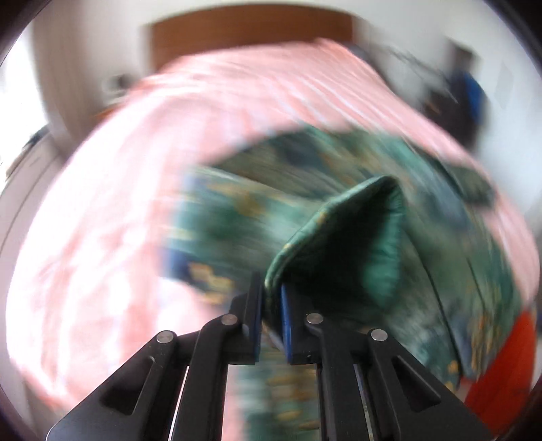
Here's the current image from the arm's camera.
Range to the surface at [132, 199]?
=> about 13.9 inches
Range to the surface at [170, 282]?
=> about 10.3 inches
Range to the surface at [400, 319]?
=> about 8.0 inches
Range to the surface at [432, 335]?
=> about 7.1 inches
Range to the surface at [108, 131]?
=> about 25.4 inches
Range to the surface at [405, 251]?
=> about 10.2 inches
